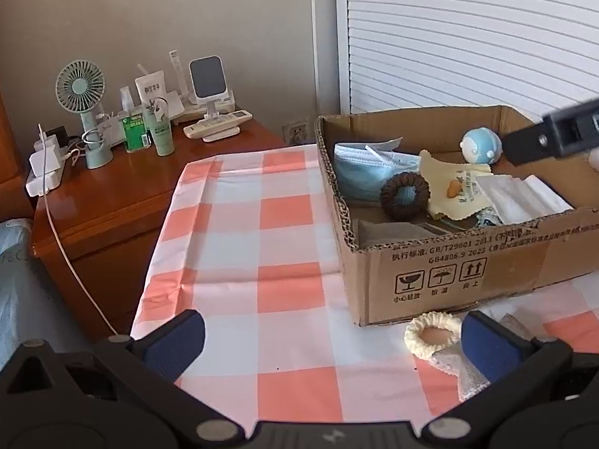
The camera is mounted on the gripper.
Suppose you tipped the photo onto its side so its top edge faced right. Which of the fan or the cream scrunchie at 433,319 would sit nearer the right edge?
(A) the fan (B) the cream scrunchie
(A) the fan

If the fan were turned to face away from the cream scrunchie at 433,319, which way would it face in the image, left or right?
(A) left (B) right
(A) left

If the picture were reflected across its vertical centre line, is the blue face mask then to the left or right of the fan?
(A) right (B) left
(B) left

If a hook dragged the cream scrunchie at 433,319 horizontally until it reached the nearer side edge of the picture, would it move right or left?
(A) right (B) left
(A) right

Would it be incorrect to say the fan sits farther from the lens than the blue face mask?
(A) yes (B) no
(B) no

If I tell someone to run a cable straight from the camera to one object, which needs less cable, the fan or the blue face mask?
(A) the fan (B) the blue face mask
(B) the blue face mask

